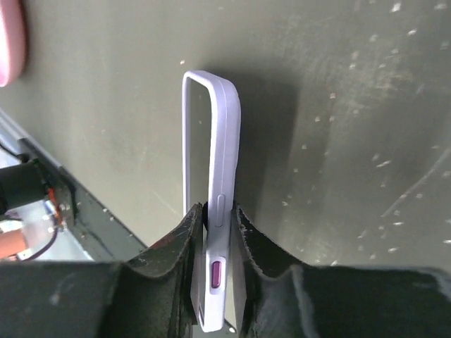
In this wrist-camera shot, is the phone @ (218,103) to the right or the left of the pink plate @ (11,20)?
right
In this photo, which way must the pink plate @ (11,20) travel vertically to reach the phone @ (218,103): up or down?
down
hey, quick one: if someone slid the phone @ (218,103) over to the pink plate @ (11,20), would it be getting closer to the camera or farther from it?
farther
